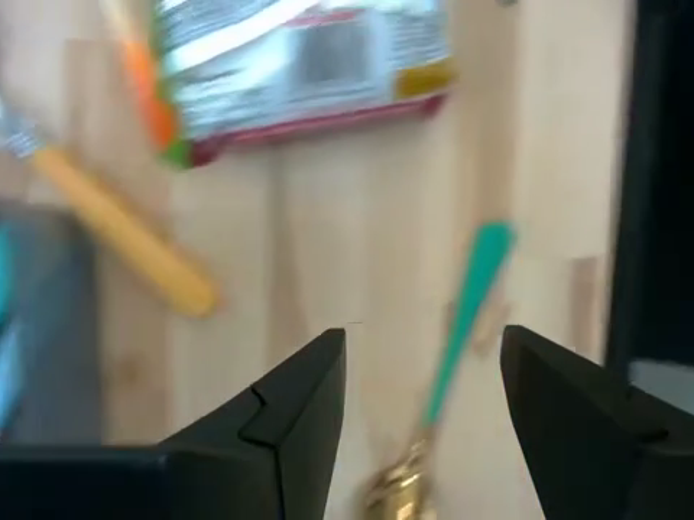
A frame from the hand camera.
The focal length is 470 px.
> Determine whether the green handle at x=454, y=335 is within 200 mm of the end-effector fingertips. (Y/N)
Y
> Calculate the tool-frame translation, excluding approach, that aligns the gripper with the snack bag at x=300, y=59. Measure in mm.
41 mm left, 68 mm up
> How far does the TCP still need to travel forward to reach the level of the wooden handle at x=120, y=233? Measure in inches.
About 4.0 in
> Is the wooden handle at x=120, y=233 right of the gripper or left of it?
Left
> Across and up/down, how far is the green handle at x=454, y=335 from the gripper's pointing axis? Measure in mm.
27 mm right, 65 mm down
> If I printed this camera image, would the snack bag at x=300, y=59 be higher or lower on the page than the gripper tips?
Higher
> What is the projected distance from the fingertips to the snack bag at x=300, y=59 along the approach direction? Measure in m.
About 0.090 m
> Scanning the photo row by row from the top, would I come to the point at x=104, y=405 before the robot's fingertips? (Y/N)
N
